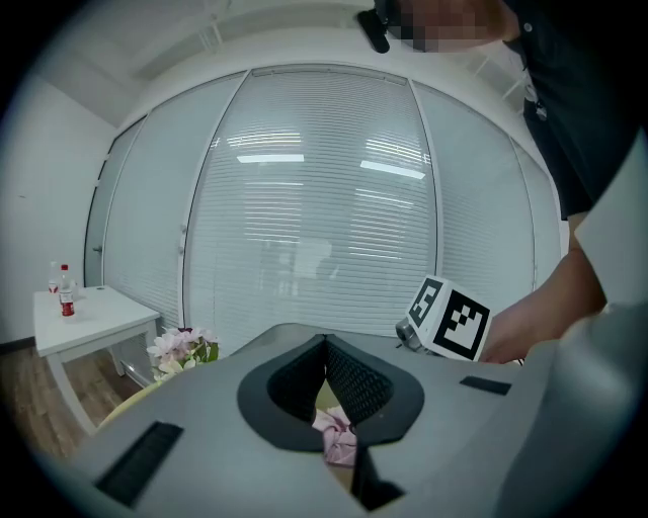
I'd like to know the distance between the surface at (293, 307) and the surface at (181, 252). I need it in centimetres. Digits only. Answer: 55.3
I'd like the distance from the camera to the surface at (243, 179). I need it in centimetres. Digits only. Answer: 56.9
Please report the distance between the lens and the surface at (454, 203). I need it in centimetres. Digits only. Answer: 56.9
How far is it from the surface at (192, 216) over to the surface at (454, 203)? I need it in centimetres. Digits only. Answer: 120.5
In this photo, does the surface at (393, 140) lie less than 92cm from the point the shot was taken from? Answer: yes
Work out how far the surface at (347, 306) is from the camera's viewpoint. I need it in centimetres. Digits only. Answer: 56.4
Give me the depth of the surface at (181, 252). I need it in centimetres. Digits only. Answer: 53.7
